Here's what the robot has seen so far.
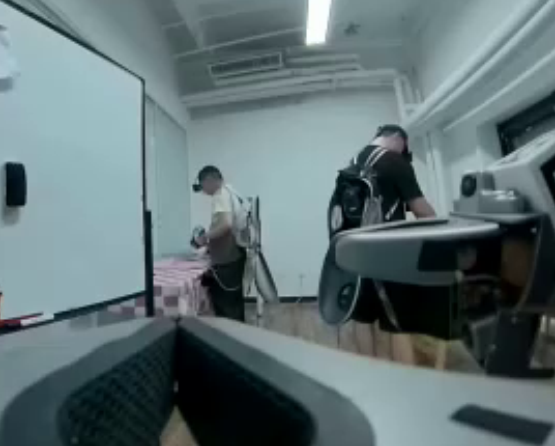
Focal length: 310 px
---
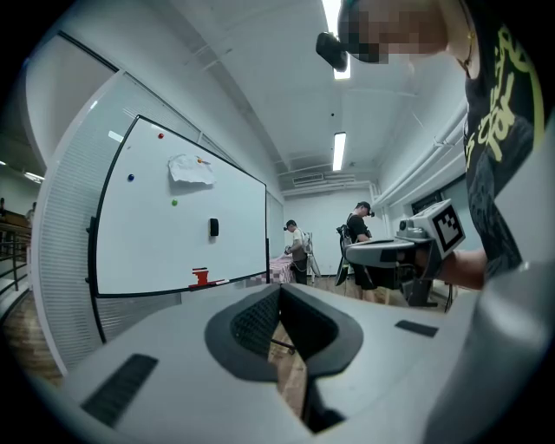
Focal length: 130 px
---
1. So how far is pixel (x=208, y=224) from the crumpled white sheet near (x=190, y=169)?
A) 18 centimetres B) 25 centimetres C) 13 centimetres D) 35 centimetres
D
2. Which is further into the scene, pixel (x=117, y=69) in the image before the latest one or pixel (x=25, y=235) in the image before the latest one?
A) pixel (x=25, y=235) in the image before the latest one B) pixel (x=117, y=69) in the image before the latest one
B
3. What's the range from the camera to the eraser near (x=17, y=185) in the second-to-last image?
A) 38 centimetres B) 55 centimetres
B
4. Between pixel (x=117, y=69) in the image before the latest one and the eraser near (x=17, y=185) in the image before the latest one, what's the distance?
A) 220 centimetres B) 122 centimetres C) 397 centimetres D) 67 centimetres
D
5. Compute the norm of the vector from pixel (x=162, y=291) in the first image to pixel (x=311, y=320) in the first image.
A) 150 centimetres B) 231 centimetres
B
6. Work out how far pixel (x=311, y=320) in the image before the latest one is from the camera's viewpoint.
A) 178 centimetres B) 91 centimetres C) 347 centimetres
C
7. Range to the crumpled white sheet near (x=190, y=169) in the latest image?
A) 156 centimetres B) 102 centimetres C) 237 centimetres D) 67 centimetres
D
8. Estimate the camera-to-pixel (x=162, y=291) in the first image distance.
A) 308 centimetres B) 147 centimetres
B
